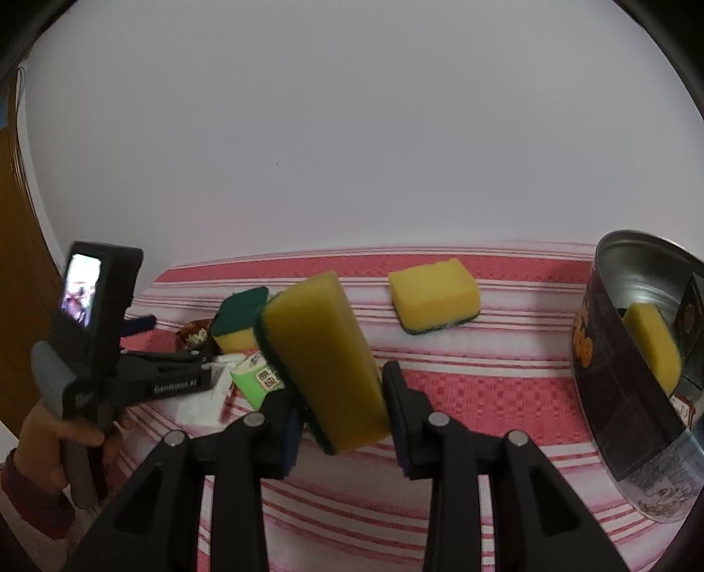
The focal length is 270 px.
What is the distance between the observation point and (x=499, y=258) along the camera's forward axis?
10.67 inches

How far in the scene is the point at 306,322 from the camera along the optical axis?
75 mm

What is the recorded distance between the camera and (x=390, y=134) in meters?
0.265

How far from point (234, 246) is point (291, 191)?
0.534ft

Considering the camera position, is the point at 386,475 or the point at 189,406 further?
the point at 189,406

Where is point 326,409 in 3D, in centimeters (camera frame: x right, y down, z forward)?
(-0.6, 3.5, 8.1)

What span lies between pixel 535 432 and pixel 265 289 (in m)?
0.263

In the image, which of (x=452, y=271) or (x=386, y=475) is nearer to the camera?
(x=386, y=475)

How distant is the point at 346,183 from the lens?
32.0 cm

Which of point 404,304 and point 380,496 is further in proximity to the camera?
point 404,304

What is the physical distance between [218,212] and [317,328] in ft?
1.374

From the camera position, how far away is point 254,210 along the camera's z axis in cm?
38.5

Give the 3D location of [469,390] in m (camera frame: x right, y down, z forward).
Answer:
(0.083, 0.060, 0.158)

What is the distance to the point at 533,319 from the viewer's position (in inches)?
7.40

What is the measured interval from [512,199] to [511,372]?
0.222 m

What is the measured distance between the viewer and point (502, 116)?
8.20 inches

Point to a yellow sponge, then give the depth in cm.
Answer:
(325,352), 7.7 cm

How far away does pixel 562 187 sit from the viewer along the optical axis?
0.228m

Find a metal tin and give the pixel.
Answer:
(638, 374)
